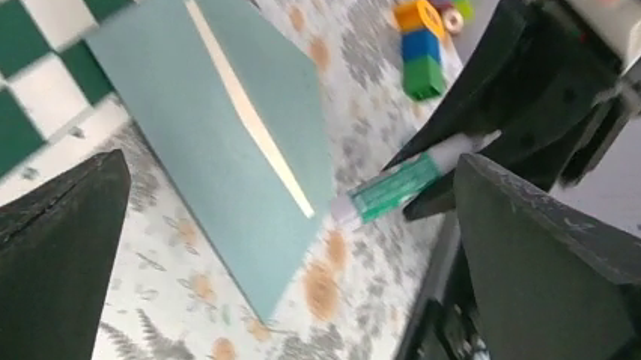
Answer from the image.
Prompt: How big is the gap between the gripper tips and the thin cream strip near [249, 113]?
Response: Estimated at 324 millimeters.

